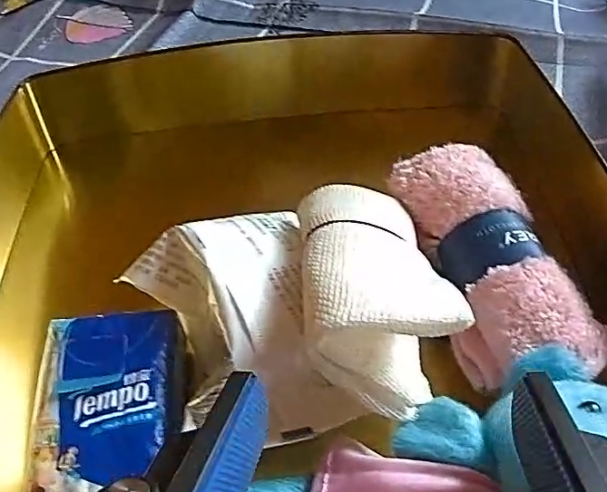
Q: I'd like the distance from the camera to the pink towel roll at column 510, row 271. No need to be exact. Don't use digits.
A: nineteen centimetres
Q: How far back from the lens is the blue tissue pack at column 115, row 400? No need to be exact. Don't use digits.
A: seventeen centimetres
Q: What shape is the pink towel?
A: A rolled-up cylinder
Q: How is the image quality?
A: The photo is fairly bright but a little soft, with shiny reflections on the gold surface.
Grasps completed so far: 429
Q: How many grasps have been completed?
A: So far, 429 grasps have been completed.
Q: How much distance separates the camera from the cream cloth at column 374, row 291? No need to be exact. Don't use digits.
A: fifteen centimetres
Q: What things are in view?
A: A gold tray holds a blue Tempo pack, a white packet with printed text, a cream cloth, a pink towel and a blue plush toy, with dark gripper jaws in front.
